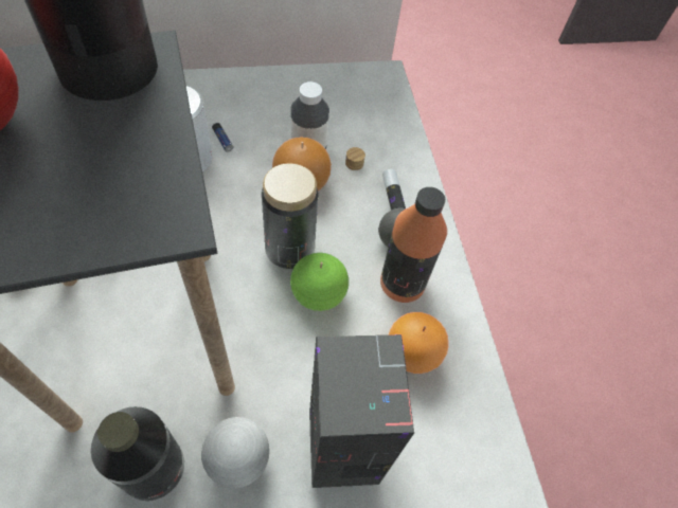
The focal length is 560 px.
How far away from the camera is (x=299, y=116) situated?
0.761 m

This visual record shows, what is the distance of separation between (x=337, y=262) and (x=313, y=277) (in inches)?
1.47

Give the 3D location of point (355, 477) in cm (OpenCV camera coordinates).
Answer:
(1.6, 22.1, 55.0)

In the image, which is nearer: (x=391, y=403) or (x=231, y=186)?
(x=391, y=403)

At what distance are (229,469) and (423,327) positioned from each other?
0.820 ft

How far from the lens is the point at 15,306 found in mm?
669

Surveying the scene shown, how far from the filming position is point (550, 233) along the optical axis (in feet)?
6.370

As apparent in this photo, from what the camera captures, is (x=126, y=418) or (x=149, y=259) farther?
(x=126, y=418)

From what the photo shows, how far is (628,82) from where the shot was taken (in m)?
2.419

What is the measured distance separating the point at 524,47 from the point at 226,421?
2.421m

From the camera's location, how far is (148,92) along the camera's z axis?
1.420ft

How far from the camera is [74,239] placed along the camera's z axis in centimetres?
35.6

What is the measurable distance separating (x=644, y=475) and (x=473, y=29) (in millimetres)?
1939

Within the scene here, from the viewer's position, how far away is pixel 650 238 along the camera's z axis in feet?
6.434

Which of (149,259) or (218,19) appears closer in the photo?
(149,259)

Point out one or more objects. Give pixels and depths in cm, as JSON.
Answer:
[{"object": "bottle", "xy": [309, 114], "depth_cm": 75.7}, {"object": "battery", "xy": [393, 189], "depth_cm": 78.3}]

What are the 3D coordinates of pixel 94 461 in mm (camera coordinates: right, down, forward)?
(-213, 181, 486)

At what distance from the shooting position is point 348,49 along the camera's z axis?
1037 mm
